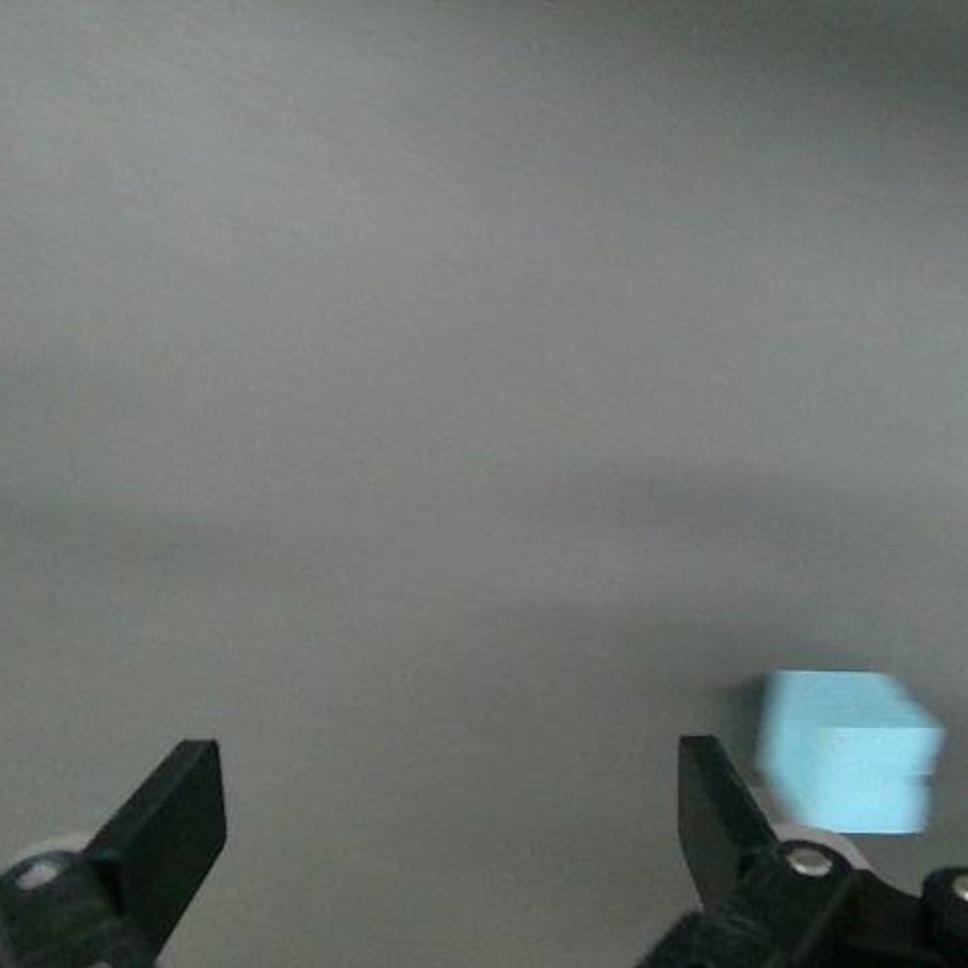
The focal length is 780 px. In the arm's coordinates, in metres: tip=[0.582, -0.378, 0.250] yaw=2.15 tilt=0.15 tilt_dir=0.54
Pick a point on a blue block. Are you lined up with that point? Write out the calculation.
Blue block: at (848, 751)
Where the gripper would land: (485, 496)
Offset right in the image ~ 0.181 m
Offset up in the image ~ -0.125 m
Image right, in the arm's axes = (cos(yaw), sin(yaw)) = (cos(2.15), sin(2.15)) = (-0.547, 0.837)
Image up, in the arm's axes = (-sin(yaw), cos(yaw)) = (-0.837, -0.547)
Move = offset right * image right + offset up * image up = 0.181 * (-0.547, 0.837) + (-0.125) * (-0.837, -0.547) = (0.006, 0.220) m
Target = tip + move = (0.582, -0.378) + (0.006, 0.220) = (0.588, -0.158) m
Distance to move = sqrt(0.006**2 + 0.220**2) = 0.220 m
Lined up (within 0.02 m)? 0.220 >= 0.02, so no
